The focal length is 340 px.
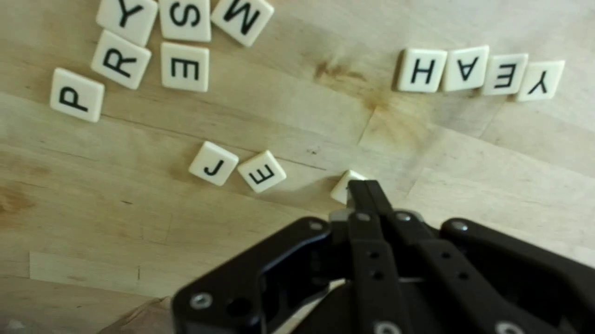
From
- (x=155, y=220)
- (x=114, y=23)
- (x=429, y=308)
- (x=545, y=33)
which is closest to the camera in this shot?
(x=429, y=308)

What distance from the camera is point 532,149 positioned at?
18.5 cm

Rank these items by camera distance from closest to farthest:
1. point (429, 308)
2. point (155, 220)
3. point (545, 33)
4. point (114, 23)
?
1. point (429, 308)
2. point (114, 23)
3. point (545, 33)
4. point (155, 220)

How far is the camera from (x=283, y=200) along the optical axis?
0.189 metres

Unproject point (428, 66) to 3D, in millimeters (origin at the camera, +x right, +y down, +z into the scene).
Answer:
(57, -46, 151)

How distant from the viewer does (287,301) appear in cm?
11.3

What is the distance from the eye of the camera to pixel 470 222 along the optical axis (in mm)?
121

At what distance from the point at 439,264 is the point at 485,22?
4.47 inches

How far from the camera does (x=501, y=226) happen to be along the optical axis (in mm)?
214

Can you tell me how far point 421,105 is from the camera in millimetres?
166

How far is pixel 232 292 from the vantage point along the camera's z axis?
0.290ft

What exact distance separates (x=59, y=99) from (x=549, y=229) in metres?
0.281

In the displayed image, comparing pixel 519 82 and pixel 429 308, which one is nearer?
pixel 429 308

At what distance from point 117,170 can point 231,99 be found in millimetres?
69

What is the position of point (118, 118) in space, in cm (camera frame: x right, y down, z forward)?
(-8.3, -2.3, 15.6)

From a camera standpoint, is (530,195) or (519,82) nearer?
(519,82)

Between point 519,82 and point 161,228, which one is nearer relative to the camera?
point 519,82

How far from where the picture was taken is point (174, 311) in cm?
8.0

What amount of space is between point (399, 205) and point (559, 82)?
0.324ft

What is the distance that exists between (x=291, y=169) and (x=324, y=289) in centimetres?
7.1

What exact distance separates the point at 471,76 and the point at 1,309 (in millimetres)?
300

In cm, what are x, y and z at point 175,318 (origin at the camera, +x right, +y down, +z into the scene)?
(-2.9, 3.5, 7.9)

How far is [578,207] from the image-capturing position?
21.1 centimetres
